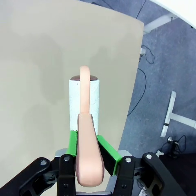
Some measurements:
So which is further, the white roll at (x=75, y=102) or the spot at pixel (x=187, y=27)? The spot at pixel (x=187, y=27)
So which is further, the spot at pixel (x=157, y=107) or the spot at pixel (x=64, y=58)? The spot at pixel (x=157, y=107)
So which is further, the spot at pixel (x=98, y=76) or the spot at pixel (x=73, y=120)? The spot at pixel (x=98, y=76)
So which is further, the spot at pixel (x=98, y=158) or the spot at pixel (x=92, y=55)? The spot at pixel (x=92, y=55)
